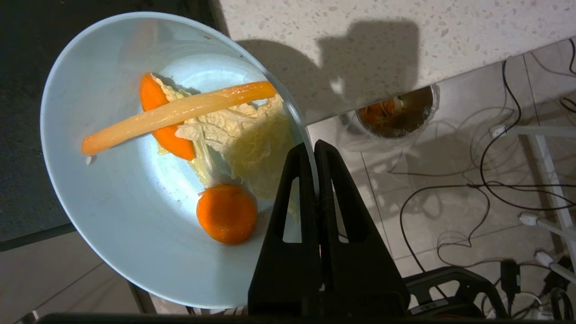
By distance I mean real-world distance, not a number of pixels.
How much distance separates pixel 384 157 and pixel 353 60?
89.9cm

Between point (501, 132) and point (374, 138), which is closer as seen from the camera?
point (374, 138)

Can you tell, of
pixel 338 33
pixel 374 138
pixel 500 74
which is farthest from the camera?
pixel 500 74

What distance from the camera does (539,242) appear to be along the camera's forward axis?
1048mm

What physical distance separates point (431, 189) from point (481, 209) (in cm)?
20.0

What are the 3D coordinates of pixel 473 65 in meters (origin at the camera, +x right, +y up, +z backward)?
(0.131, 0.070, -0.202)

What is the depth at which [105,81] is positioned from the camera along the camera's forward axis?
148 mm

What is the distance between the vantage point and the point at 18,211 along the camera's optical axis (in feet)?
0.745

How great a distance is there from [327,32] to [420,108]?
2.168 feet

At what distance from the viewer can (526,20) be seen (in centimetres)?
19.4

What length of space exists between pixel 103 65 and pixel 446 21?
0.699 ft

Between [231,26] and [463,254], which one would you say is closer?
[231,26]

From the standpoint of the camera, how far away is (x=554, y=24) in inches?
7.62

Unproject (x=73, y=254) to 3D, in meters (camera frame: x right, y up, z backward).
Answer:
(-0.682, -0.286, -0.904)

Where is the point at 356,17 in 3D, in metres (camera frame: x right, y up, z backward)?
(0.047, 0.102, -0.199)

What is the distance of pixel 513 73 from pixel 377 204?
0.650 metres

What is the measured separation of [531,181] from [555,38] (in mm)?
1081

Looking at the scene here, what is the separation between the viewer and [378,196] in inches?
42.06

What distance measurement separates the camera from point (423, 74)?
202 millimetres

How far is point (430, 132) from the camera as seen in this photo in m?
1.025

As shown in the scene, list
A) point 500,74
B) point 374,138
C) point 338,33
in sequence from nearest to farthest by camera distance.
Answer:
point 338,33 → point 374,138 → point 500,74

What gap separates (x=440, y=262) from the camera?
108.4 centimetres

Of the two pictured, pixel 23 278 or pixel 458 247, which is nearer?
pixel 23 278
